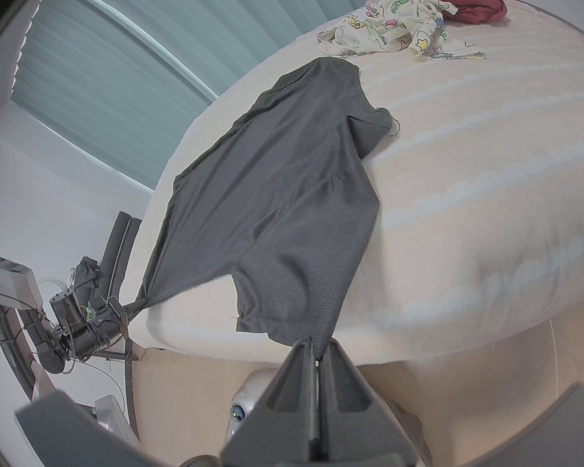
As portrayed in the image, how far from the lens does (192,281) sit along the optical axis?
27.3 centimetres

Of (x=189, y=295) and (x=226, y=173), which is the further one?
(x=226, y=173)

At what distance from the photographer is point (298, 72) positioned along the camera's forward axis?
34.6 cm

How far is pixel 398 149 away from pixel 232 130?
415 mm

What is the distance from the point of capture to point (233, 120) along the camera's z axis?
54.6 cm

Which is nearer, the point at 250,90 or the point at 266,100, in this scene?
the point at 266,100

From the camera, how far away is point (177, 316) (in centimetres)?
28.4

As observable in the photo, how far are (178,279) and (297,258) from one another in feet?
0.849

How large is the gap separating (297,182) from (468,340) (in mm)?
218

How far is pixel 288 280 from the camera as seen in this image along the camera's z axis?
162mm

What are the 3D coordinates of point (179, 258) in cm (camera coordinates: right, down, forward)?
(-21.8, 4.6, 33.6)

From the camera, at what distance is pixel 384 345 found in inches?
4.78

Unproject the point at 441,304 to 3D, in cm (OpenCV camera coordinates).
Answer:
(10.4, 4.9, 10.2)

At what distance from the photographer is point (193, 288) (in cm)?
27.5

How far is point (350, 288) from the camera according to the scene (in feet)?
0.463

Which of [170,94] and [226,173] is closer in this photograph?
[226,173]

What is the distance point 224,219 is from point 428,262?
26.7 cm

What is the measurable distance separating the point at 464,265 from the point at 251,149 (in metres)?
0.362

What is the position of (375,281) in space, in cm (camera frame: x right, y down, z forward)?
(6.4, 3.7, 13.3)

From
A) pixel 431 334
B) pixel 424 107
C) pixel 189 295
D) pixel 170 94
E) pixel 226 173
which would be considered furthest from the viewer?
pixel 170 94

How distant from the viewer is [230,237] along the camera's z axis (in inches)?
9.94

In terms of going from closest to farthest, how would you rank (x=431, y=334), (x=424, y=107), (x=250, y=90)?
(x=431, y=334), (x=424, y=107), (x=250, y=90)

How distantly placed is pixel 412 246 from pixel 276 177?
0.600 ft
